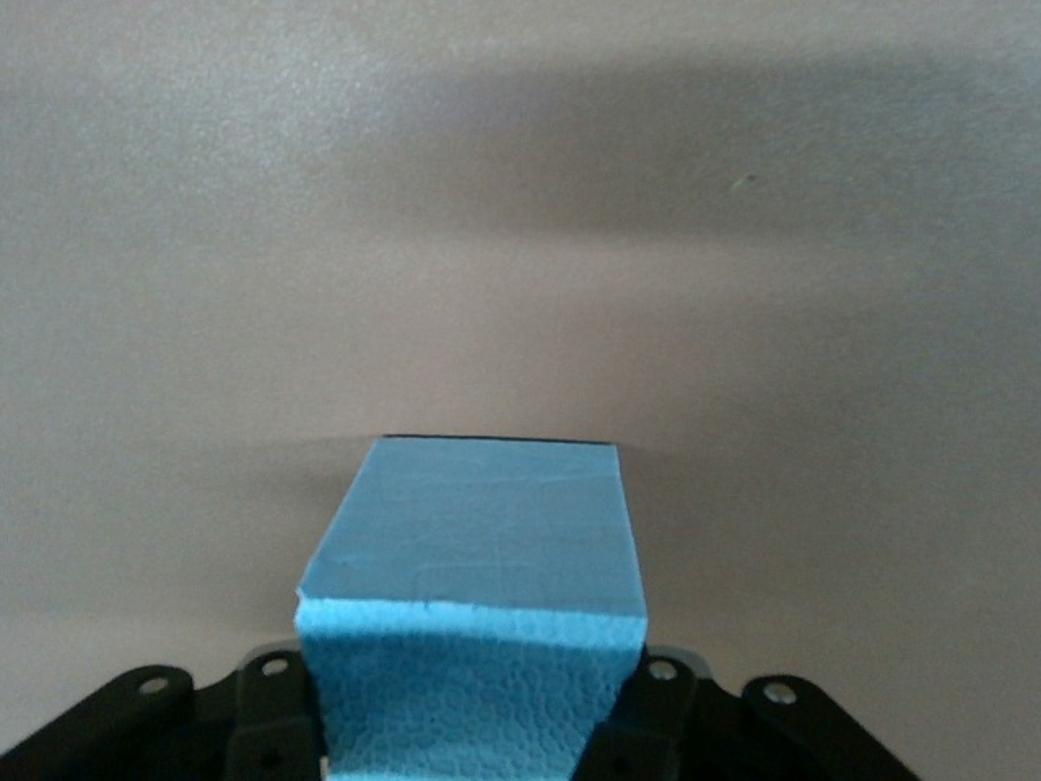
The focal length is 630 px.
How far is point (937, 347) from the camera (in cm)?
14.3
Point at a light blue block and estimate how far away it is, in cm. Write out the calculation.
Pixel: (472, 617)
Edge pixels: (298, 609), (644, 609)
Apparent size = 644 - 298 = 346 px
True size ≈ 5.9 cm
Depth = focal length × true size / apparent size = 630 × 5.9 / 346 = 10.7 cm
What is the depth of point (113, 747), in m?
0.093
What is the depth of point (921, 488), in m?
0.157
